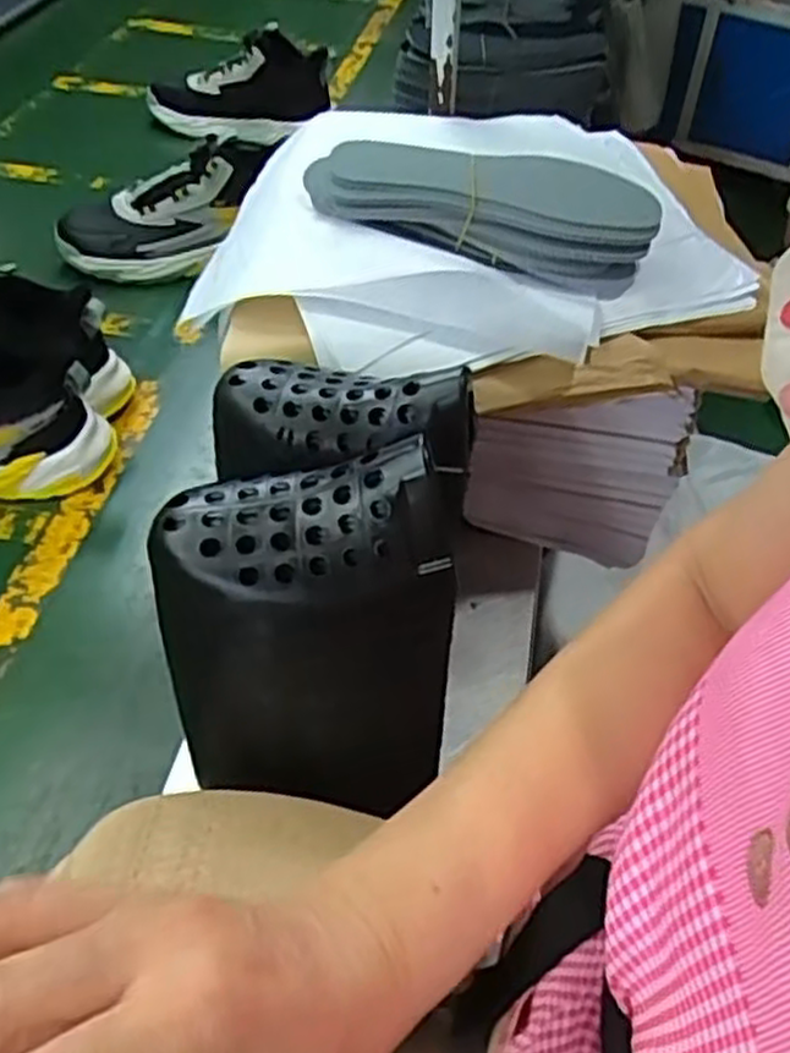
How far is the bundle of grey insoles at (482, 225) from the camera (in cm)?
66.3
